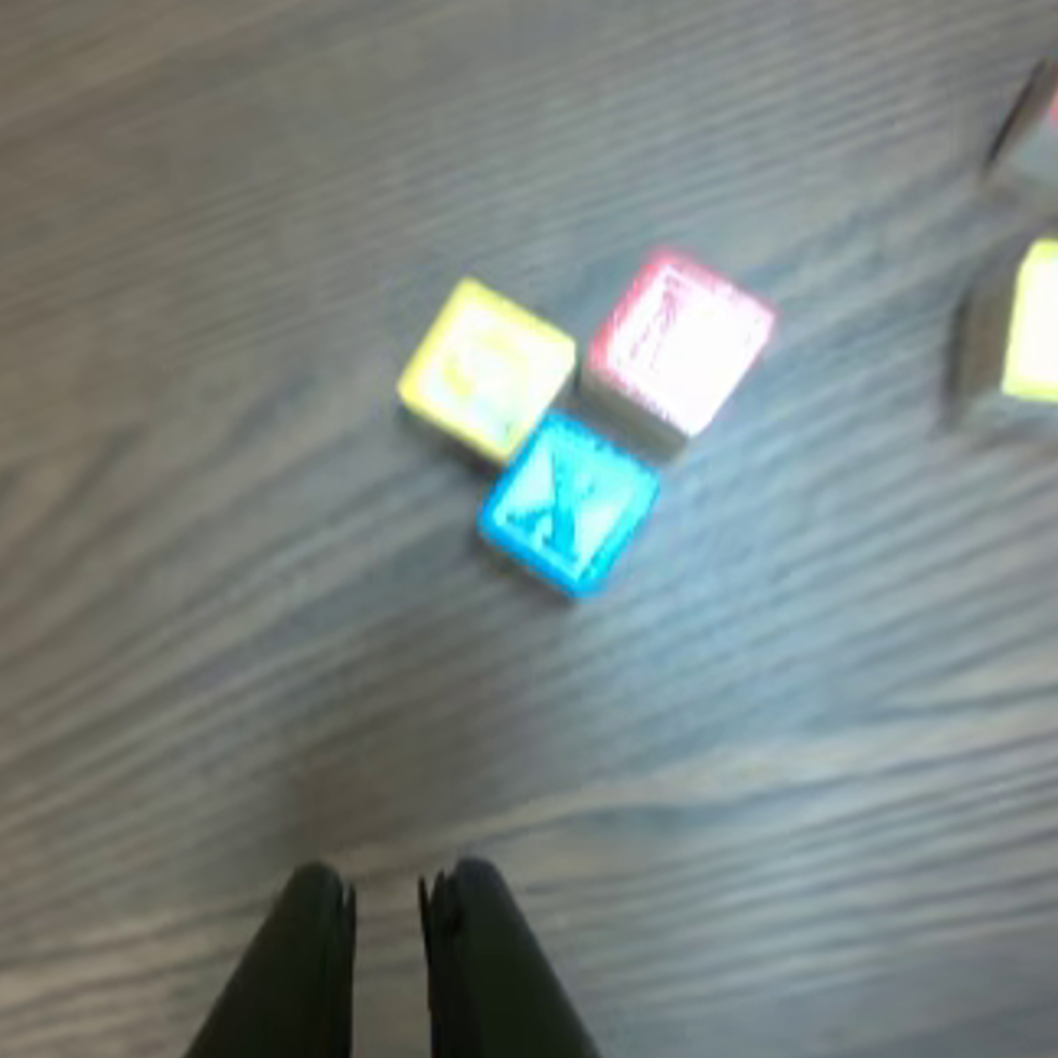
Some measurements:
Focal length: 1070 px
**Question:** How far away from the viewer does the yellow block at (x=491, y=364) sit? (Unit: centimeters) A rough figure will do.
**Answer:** 23cm.

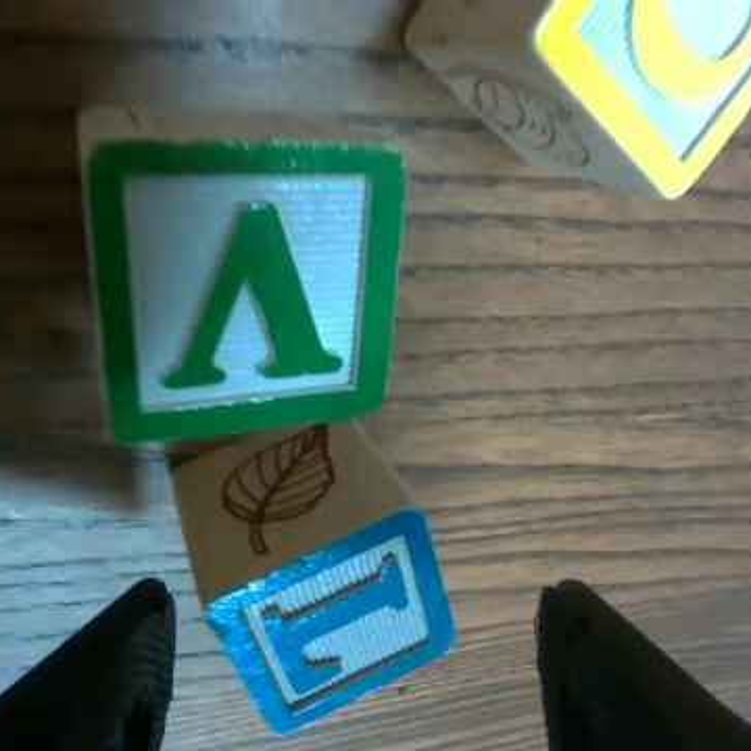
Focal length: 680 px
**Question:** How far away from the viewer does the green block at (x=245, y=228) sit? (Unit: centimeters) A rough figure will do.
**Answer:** 6cm.

